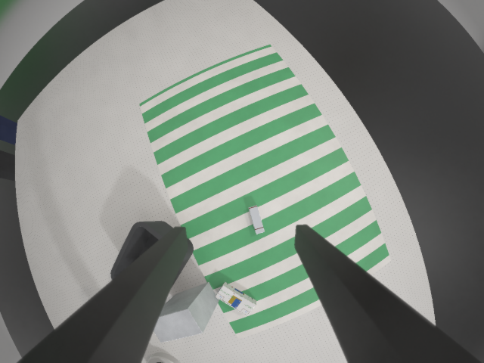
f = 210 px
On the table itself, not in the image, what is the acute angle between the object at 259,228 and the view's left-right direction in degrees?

about 74 deg

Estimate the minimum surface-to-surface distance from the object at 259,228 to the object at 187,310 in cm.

about 13.5 centimetres

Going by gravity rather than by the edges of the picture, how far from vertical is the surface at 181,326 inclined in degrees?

about 90 deg

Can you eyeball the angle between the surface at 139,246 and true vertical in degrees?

about 1 deg

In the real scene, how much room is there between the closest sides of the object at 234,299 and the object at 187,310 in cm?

about 0.5 centimetres

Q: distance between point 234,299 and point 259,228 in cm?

about 14.3 centimetres

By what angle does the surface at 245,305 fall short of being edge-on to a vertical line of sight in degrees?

about 89 deg

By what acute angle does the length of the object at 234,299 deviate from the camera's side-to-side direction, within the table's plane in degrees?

about 32 deg

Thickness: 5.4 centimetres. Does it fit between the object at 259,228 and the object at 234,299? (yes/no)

yes

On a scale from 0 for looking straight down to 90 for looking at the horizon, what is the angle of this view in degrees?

about 10 deg

